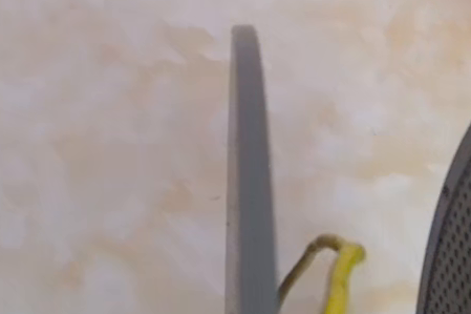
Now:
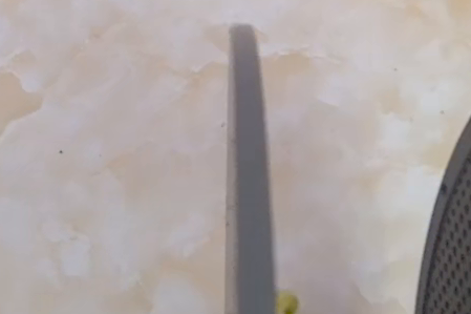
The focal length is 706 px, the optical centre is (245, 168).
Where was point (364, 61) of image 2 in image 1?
[306, 76]
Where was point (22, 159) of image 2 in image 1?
out of view
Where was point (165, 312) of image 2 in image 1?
[94, 290]
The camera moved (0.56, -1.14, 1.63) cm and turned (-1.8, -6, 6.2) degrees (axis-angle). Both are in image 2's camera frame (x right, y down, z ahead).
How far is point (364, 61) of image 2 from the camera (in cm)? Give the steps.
In image 1: (306, 76)
Lens distortion: small, but non-square pixels can throw off triangulation
Depth ≈ 29.9 cm
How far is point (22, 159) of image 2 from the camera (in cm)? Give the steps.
In image 1: out of view, so can't triangulate
Depth ≈ 31.8 cm
